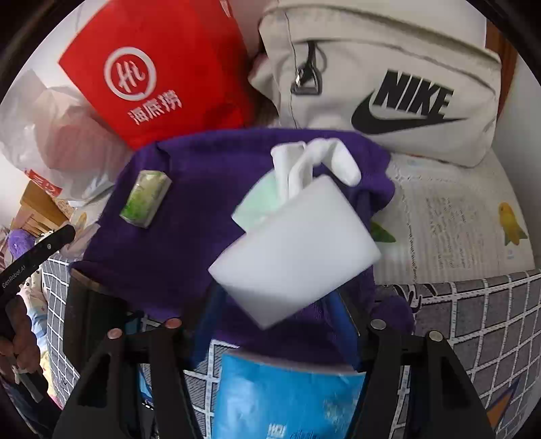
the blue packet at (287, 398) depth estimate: 9cm
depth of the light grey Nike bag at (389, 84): 14cm
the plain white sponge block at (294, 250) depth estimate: 10cm
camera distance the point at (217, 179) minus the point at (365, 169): 7cm
